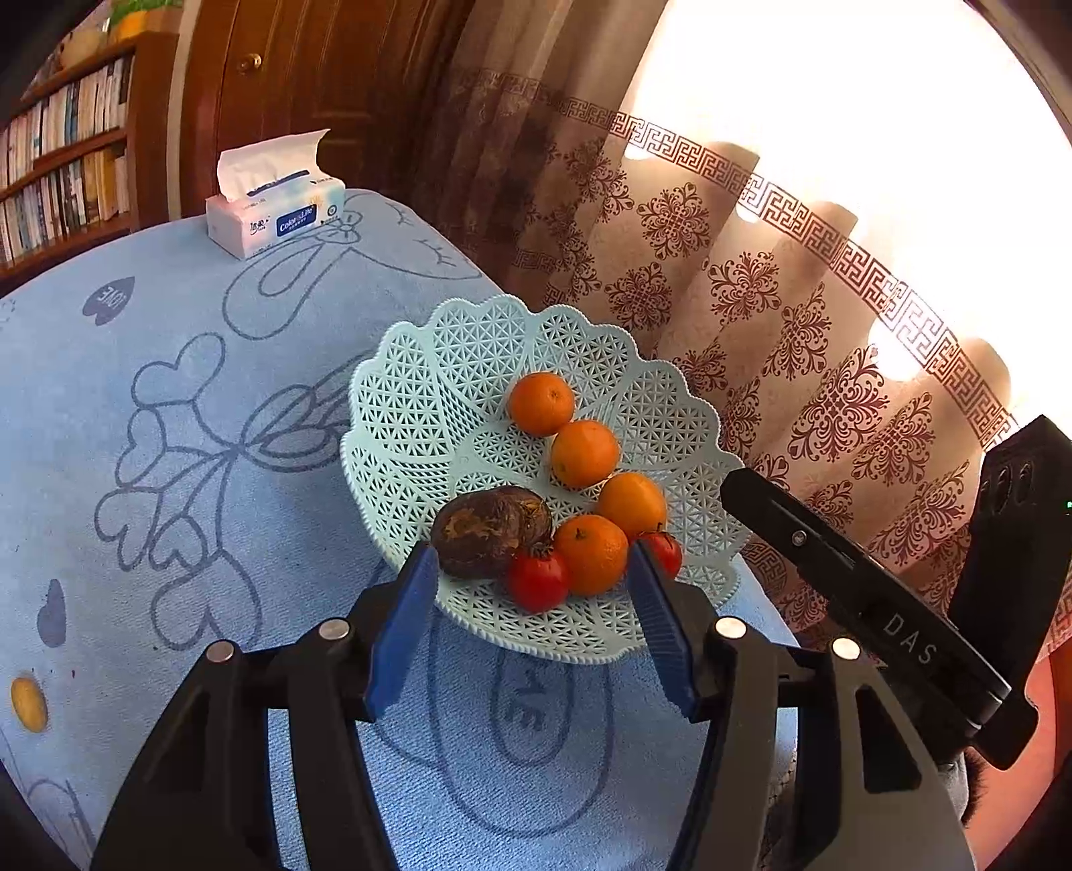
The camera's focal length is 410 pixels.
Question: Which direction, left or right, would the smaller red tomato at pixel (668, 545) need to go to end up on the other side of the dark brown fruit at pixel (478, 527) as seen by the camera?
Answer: left

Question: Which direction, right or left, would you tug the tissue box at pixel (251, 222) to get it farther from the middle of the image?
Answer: left

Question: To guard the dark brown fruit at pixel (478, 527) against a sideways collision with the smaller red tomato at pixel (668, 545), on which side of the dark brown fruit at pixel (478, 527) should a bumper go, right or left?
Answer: right

